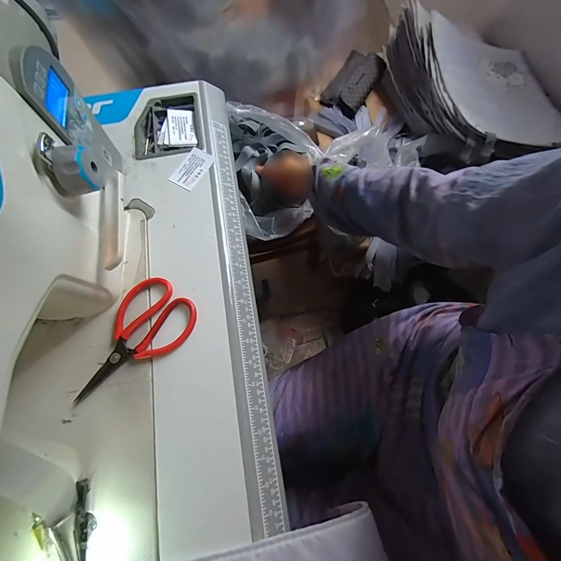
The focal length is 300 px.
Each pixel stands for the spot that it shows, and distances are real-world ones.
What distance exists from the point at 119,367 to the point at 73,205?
182 mm

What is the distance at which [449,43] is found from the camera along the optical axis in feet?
2.67

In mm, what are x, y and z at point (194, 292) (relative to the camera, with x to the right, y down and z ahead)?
(-108, 15, 373)

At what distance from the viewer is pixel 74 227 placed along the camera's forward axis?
29.1cm

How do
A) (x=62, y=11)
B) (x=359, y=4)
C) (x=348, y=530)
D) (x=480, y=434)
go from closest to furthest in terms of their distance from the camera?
(x=480, y=434), (x=348, y=530), (x=62, y=11), (x=359, y=4)

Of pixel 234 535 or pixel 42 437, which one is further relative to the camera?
pixel 42 437

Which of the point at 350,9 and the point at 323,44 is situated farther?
the point at 323,44

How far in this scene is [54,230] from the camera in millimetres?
265

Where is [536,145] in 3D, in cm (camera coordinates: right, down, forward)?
(59.3, -31.2, 69.1)

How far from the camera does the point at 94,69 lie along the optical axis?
652mm

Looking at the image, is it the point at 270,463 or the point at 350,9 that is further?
the point at 350,9

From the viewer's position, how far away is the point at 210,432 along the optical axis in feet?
1.08

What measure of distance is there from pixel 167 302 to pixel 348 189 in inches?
11.83

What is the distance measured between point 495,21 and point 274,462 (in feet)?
4.00

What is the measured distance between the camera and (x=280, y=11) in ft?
2.33

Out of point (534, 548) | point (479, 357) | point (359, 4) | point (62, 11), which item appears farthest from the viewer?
point (359, 4)

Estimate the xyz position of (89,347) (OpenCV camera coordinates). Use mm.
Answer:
(-228, 79, 356)

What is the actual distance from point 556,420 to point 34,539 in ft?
1.54

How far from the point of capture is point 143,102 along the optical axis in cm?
46.9

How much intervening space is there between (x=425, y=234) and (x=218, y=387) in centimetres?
30.5

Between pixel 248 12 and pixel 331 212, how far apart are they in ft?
2.00

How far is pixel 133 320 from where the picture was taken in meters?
0.36

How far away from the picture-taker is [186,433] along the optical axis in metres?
0.33
